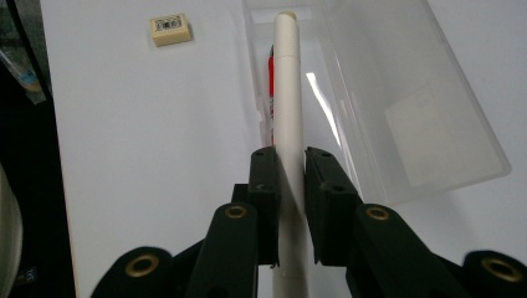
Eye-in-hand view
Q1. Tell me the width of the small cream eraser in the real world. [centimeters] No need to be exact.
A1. About 3 cm across.

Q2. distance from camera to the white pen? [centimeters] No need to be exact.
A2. About 10 cm from the camera.

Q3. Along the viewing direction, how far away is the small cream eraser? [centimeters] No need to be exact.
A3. Somewhere near 24 cm.

